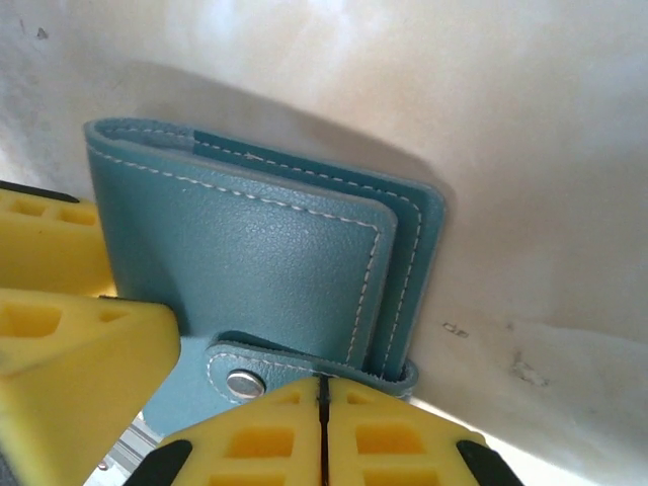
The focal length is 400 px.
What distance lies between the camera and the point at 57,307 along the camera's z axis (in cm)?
7.9

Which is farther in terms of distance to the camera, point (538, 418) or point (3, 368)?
point (538, 418)

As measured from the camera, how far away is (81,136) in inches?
4.95

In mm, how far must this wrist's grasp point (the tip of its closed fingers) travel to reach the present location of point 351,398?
15

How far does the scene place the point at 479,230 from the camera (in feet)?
0.234

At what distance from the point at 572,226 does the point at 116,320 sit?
8.7 centimetres

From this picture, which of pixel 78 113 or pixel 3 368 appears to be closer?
pixel 3 368

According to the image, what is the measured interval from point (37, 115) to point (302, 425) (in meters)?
0.138

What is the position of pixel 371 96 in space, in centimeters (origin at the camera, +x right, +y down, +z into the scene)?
(0.8, -2.7, 7.2)

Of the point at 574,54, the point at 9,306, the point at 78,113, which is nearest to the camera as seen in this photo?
the point at 574,54

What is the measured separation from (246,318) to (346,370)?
0.99 inches

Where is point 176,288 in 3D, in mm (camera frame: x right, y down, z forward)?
(-35, 10, 93)

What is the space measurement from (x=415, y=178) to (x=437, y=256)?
16 mm

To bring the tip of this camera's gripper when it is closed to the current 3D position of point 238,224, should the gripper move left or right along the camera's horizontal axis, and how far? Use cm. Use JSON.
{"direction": "left", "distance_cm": 1.8}

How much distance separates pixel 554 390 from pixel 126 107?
12.3cm

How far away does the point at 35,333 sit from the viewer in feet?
0.259

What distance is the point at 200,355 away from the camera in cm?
10.1

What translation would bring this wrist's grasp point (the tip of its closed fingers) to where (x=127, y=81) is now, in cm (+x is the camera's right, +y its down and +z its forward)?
(-5.3, -7.9, 1.1)

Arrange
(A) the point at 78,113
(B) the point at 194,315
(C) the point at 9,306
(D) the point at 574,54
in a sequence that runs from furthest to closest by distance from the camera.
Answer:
1. (A) the point at 78,113
2. (B) the point at 194,315
3. (C) the point at 9,306
4. (D) the point at 574,54

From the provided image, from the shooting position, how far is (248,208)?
0.077 meters

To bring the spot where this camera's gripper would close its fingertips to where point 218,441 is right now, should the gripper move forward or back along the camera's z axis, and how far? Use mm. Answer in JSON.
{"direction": "back", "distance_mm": 30}

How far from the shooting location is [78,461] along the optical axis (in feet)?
0.246

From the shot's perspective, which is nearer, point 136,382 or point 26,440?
point 26,440

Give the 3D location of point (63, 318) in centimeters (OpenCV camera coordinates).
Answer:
(-5.1, 1.4, 7.7)

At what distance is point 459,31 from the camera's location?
6.0cm

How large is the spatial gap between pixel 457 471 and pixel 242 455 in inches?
1.44

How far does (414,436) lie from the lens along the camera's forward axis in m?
0.068
